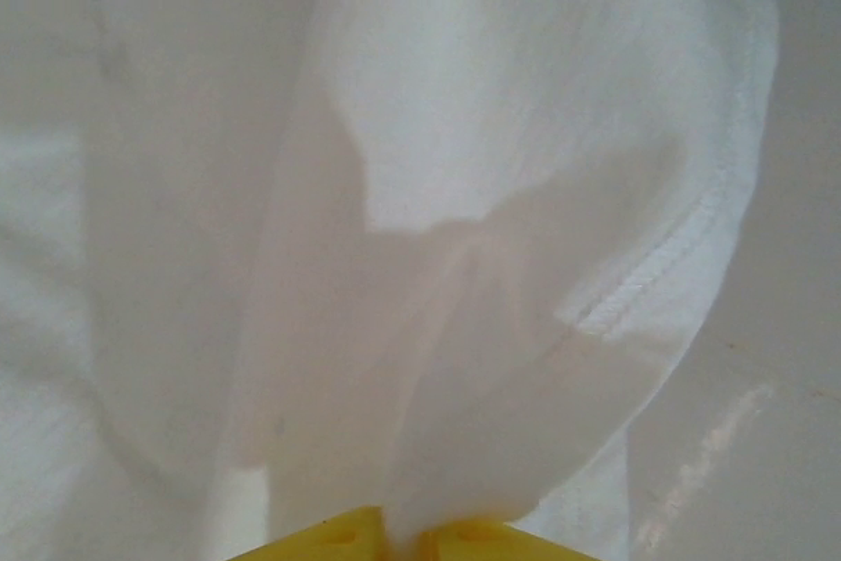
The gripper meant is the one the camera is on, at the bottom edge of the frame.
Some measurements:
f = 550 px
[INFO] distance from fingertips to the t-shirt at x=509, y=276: 2.6 inches
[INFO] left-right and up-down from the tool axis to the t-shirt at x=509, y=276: right by 1.0 inches, up by 1.1 inches
